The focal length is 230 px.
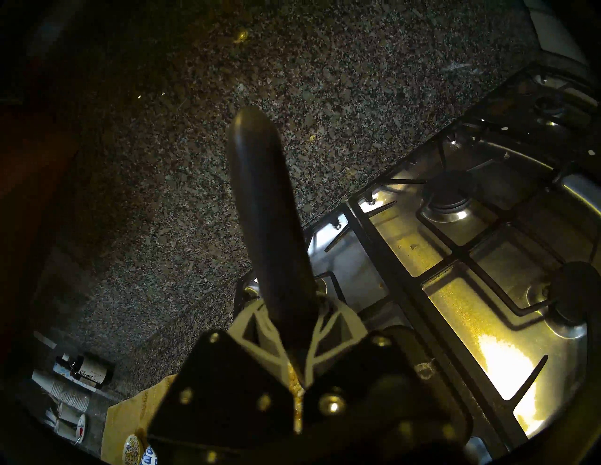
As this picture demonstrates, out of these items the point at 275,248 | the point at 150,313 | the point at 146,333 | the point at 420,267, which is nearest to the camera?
the point at 275,248

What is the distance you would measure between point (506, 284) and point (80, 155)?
716 mm

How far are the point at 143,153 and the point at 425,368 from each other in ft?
1.702

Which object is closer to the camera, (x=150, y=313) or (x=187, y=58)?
(x=187, y=58)

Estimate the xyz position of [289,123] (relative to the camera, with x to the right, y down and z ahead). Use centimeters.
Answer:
(-1.3, -20.4, 42.6)

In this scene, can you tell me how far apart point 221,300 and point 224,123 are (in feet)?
1.379

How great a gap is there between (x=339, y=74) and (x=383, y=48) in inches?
3.94

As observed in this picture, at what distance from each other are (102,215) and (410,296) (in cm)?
61.0

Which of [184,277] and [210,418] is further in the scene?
[184,277]

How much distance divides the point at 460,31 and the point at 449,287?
1.698ft

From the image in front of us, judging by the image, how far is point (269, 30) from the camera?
0.335 metres

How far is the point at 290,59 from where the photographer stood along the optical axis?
1.201 ft

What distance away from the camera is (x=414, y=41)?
1.213 feet

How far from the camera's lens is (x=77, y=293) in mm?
554

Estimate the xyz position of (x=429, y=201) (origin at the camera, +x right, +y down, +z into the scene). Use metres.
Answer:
(0.207, -0.046, 0.342)

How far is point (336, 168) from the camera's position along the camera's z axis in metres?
0.492

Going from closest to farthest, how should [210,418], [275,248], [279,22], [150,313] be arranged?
[210,418] < [275,248] < [279,22] < [150,313]

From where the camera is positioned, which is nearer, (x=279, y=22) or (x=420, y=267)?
(x=420, y=267)

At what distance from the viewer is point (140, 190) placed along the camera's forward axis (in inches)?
17.45

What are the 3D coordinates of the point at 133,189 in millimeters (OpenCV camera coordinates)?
(-338, -84, 439)

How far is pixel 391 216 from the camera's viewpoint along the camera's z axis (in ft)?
1.212

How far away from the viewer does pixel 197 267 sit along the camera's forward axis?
0.572 meters

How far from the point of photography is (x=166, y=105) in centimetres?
37.0
